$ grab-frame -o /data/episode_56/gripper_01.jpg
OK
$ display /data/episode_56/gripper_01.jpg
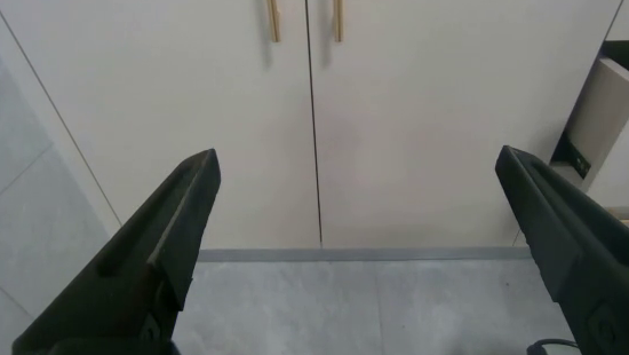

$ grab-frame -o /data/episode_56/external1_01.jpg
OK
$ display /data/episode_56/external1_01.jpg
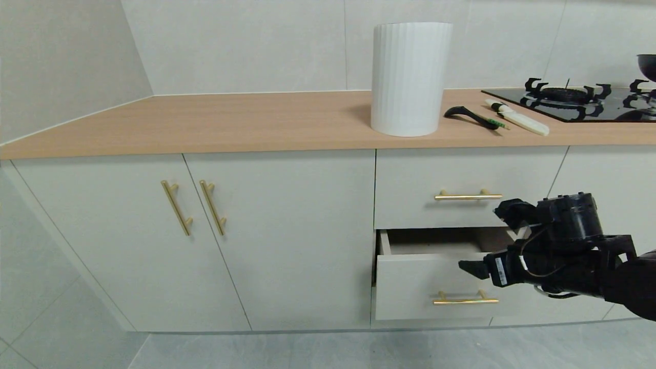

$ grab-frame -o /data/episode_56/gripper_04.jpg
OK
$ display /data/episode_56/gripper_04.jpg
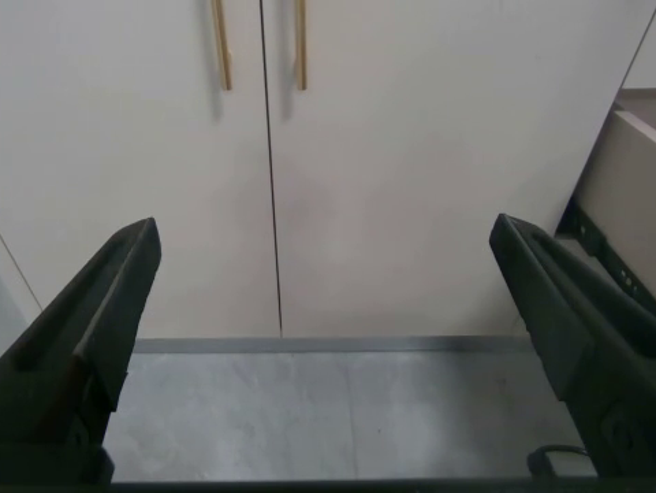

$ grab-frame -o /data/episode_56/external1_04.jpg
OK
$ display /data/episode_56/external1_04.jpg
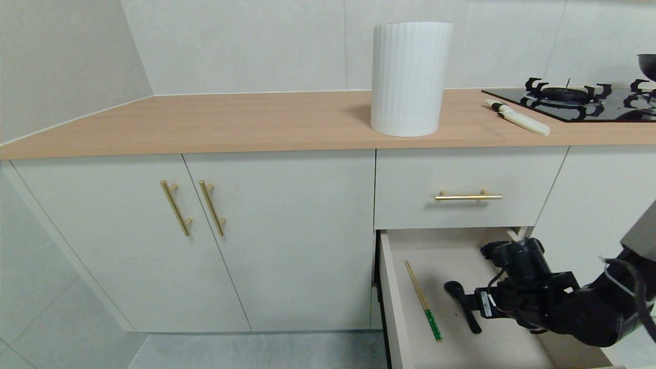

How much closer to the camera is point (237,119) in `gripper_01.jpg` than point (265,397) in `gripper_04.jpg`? 25.0 cm
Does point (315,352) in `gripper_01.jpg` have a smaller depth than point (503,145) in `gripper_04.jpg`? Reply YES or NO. NO
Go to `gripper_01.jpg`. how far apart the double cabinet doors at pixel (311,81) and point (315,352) 54.5 cm
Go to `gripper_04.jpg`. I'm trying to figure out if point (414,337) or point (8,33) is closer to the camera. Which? Point (8,33)
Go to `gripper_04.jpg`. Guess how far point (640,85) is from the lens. 53.9 cm
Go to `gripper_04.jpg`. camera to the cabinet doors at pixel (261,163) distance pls 56.9 cm
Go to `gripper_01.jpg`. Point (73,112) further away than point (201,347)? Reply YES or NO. NO
